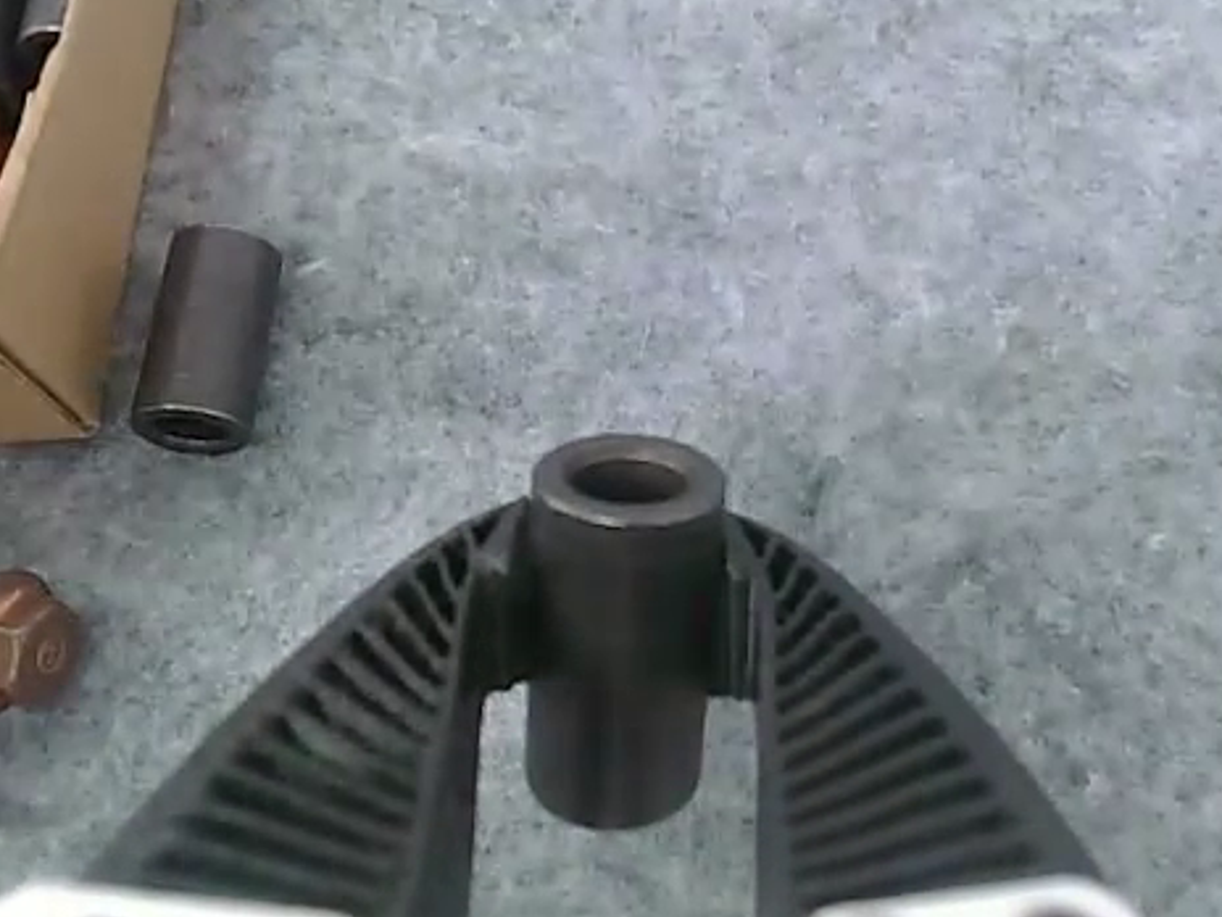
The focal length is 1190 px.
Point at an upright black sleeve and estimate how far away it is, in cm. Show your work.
Pixel: (620, 665)
Edges: (628, 436), (628, 826)
Size in pixels = 826 − 436 = 390 px
Real size ≈ 4.2 cm
Distance = focal length × real size ÷ size in pixels = 1190 × 4.2 ÷ 390 = 12.8 cm
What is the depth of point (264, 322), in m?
0.221
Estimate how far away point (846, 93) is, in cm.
25.9
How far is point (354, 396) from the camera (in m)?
0.224
